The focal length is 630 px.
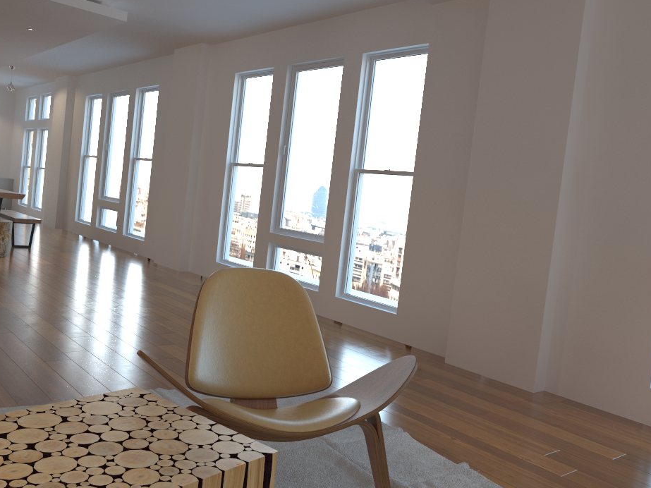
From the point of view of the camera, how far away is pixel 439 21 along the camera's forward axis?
15.5 ft

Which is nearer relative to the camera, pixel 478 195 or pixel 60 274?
pixel 478 195

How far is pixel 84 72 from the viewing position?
1034 cm

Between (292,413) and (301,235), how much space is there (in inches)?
158

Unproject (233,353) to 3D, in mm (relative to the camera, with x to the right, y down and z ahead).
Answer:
(-346, 411, 2347)

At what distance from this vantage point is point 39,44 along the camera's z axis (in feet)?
24.7

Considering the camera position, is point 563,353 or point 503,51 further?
point 503,51

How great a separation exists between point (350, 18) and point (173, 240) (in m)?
3.55

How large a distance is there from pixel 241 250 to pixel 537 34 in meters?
3.90

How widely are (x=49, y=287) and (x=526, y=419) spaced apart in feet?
13.7

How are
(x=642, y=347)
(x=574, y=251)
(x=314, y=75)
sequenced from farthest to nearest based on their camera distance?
(x=314, y=75), (x=574, y=251), (x=642, y=347)

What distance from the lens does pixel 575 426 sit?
3.34 metres

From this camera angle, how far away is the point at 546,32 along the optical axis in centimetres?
392

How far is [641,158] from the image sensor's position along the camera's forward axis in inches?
141

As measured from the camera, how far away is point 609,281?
12.1ft

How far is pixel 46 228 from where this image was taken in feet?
36.0

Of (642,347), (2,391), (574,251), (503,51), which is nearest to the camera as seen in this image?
(2,391)

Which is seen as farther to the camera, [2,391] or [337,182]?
[337,182]

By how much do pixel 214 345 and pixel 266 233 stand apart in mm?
4059

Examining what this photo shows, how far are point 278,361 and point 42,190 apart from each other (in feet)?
37.5

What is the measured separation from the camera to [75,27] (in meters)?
6.43

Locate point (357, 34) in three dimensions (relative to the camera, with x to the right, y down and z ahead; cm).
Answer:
(28, -183, 542)

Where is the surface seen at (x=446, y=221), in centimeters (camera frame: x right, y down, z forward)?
(89, -17, 462)
